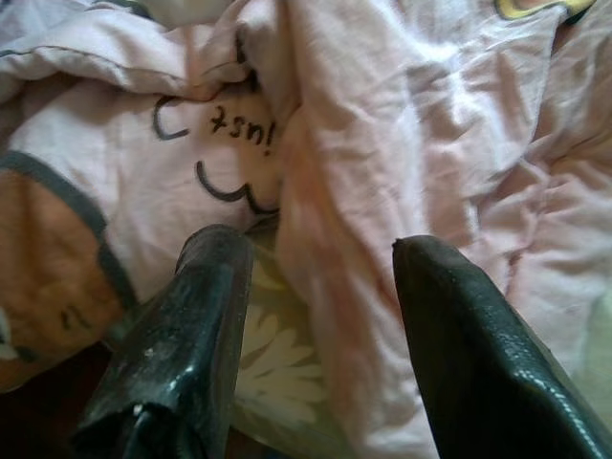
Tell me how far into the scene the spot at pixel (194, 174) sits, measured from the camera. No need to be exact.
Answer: 20 cm
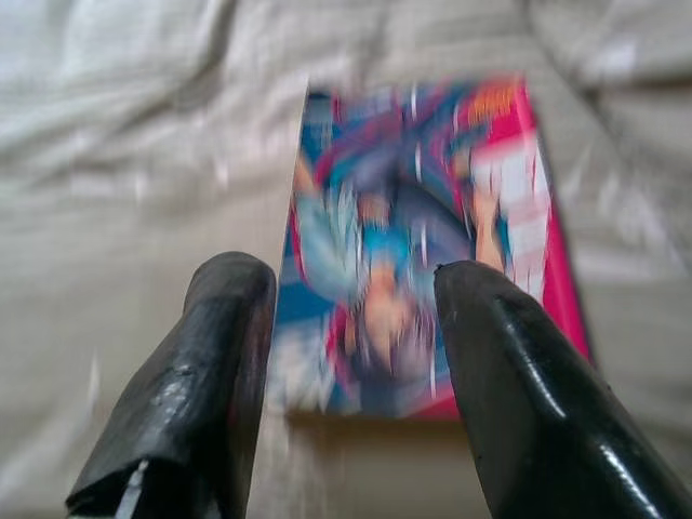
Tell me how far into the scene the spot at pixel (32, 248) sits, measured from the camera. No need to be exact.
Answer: 27 cm
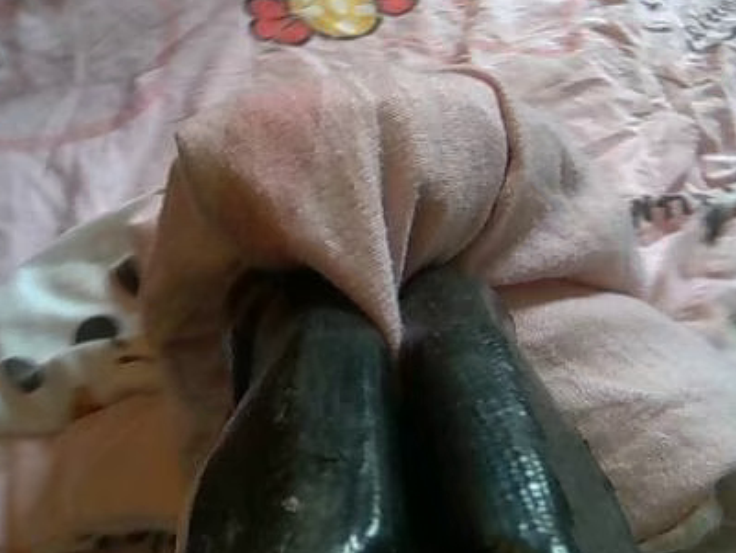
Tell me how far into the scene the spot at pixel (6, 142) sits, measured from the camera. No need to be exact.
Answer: 41 cm
